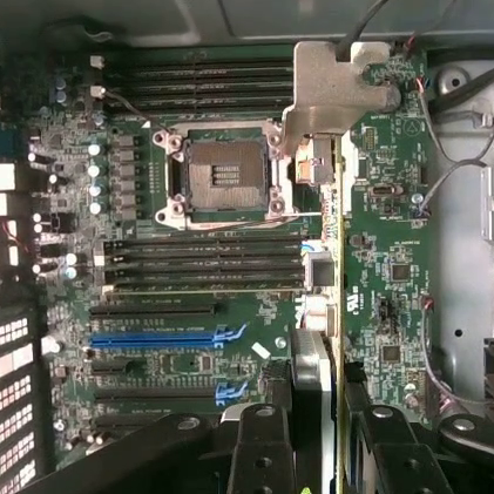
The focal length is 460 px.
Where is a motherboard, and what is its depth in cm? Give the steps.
Location: (193, 243)
Endpoints: (32, 261), (429, 236)
Size in the image = sqrt((429 - 32)^2 + (261 - 236)^2) = 398 px
Physical size ≈ 28.6 cm
Distance = focal length * physical size / size in the image = 460 * 28.6 / 398 = 33.1 cm
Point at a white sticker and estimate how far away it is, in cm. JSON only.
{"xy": [261, 351], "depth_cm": 33.4}
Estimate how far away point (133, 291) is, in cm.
31.5
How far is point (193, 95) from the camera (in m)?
0.33
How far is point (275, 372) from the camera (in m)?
0.14
